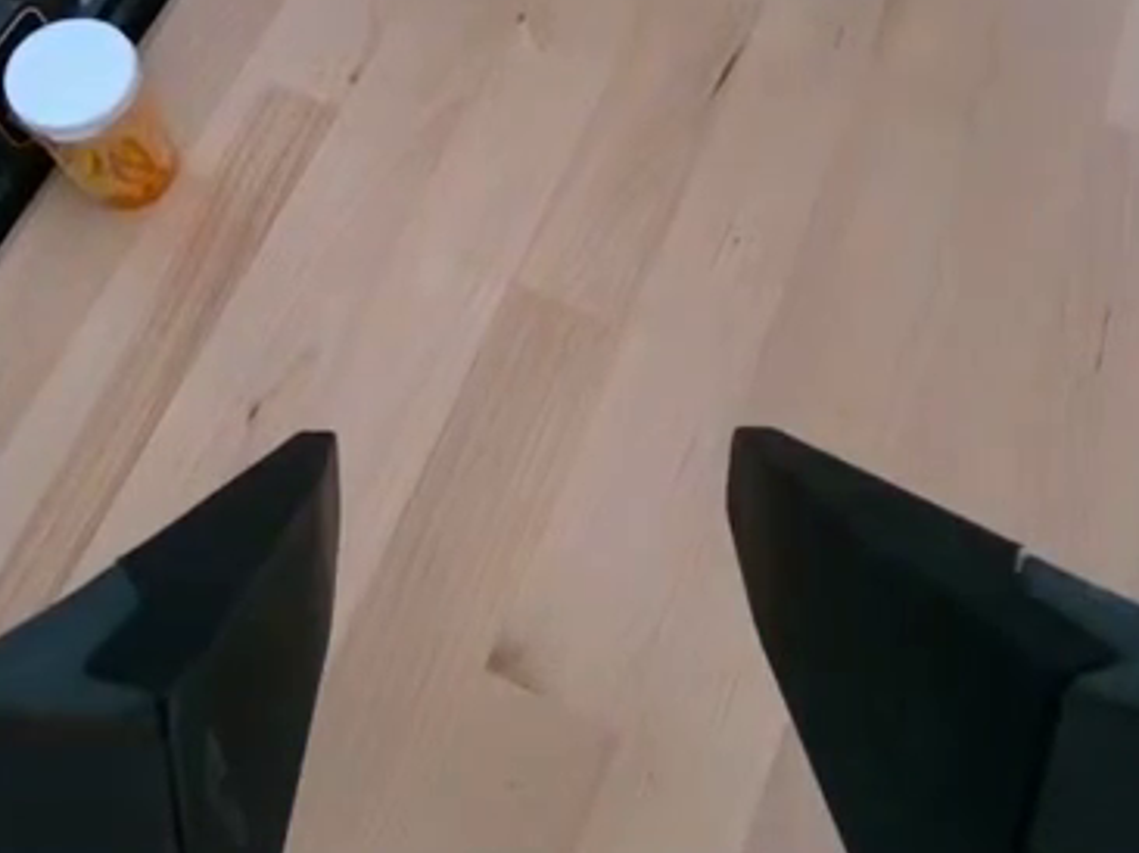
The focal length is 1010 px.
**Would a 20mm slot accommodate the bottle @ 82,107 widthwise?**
no

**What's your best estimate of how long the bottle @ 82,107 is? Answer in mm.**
about 76mm

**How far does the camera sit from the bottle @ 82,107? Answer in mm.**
about 340mm

